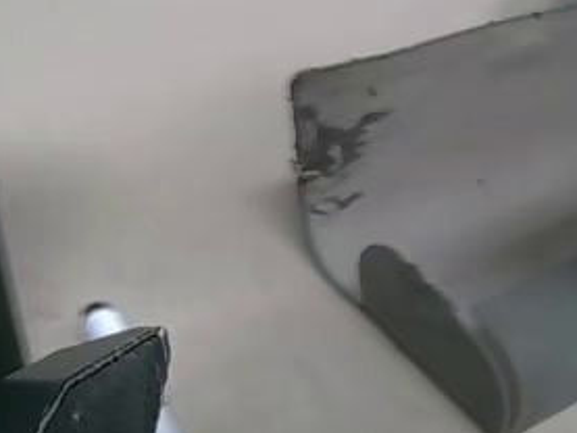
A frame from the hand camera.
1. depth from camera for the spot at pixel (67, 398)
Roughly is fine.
Roughly 8 centimeters from the viewpoint.
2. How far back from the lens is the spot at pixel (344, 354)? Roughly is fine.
About 21 centimeters from the camera.
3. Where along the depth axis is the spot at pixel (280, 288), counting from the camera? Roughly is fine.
That's 23 centimeters.
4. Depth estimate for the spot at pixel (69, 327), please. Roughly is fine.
About 22 centimeters.
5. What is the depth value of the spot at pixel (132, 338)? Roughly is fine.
Estimated at 10 centimeters.
